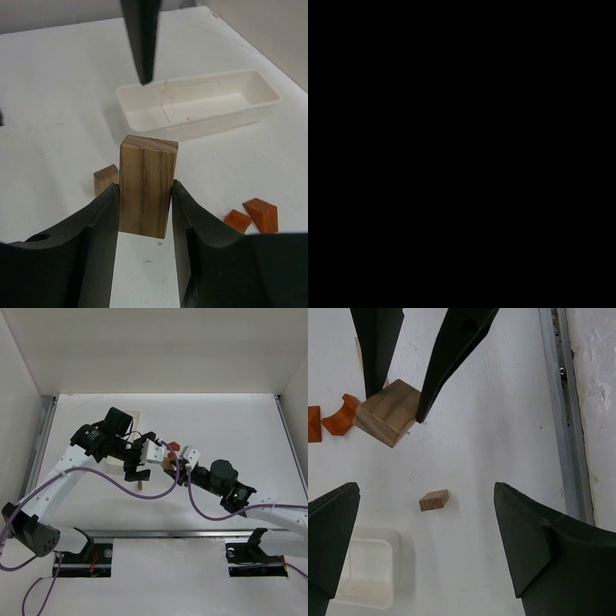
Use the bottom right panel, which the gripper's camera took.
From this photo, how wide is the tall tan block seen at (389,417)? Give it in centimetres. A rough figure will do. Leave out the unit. 3
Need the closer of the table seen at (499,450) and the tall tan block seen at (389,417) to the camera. tall tan block
